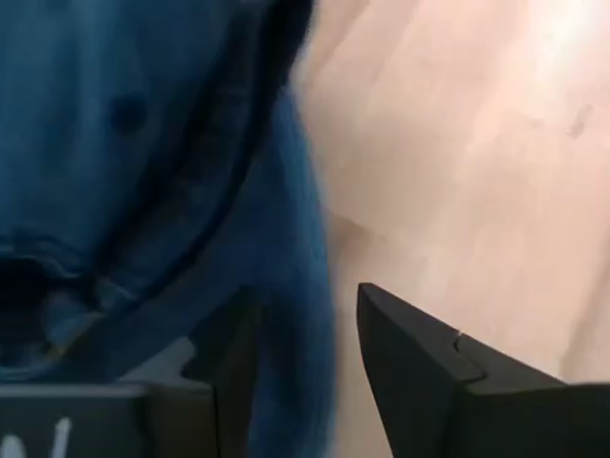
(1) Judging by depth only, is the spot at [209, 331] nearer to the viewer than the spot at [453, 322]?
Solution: yes
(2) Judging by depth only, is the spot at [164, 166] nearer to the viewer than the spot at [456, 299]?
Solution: yes
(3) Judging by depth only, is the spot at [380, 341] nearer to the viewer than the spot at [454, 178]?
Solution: yes
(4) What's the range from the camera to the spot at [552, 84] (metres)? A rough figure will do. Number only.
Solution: 0.16
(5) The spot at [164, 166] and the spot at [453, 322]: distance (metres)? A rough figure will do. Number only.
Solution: 0.10
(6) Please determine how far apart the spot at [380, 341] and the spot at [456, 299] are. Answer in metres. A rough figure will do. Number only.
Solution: 0.06
